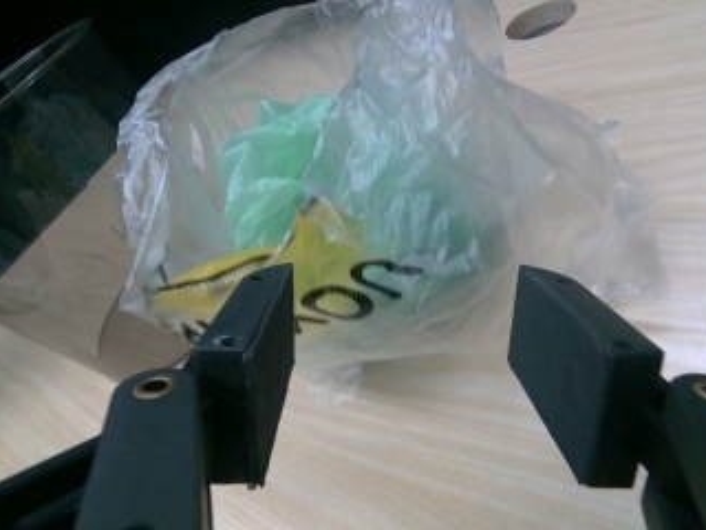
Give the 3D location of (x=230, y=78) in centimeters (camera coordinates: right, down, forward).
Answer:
(-5.2, -7.9, 20.3)

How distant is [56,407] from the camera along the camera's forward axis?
329 millimetres

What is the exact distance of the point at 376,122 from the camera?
0.128 metres

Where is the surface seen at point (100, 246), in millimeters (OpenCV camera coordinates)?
(-129, -10, 245)

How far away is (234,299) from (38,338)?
0.768ft

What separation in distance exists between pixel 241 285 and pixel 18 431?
0.337 m

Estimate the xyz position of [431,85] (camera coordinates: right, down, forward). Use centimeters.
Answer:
(2.2, -5.2, 13.7)

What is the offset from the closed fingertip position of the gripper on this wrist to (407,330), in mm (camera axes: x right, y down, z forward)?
(8, 15, 44)

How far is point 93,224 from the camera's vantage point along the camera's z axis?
0.786 feet

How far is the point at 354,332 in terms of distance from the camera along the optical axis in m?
0.157

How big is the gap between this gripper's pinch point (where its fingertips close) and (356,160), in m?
0.037

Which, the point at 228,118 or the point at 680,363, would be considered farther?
the point at 228,118

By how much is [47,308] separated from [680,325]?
287mm

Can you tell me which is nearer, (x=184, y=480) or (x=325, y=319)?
(x=184, y=480)

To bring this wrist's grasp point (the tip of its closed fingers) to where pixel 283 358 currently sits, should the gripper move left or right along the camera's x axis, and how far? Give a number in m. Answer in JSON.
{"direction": "left", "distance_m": 0.023}

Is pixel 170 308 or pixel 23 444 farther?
pixel 23 444

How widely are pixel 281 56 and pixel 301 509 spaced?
197 millimetres

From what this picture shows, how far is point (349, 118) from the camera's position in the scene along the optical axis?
0.130m

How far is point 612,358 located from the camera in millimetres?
70

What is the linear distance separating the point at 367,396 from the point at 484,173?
0.382 ft

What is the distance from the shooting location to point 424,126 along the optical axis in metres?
0.134

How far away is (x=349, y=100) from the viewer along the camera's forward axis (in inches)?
5.22

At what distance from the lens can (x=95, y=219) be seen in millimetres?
240

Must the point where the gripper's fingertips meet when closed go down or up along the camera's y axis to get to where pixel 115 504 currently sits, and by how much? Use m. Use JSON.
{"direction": "down", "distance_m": 0.018}

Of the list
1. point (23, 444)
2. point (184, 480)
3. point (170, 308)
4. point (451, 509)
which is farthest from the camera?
point (23, 444)

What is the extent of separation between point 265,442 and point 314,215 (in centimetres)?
6.6

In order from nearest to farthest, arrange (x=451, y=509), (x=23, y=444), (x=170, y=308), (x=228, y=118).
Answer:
(x=170, y=308), (x=451, y=509), (x=228, y=118), (x=23, y=444)
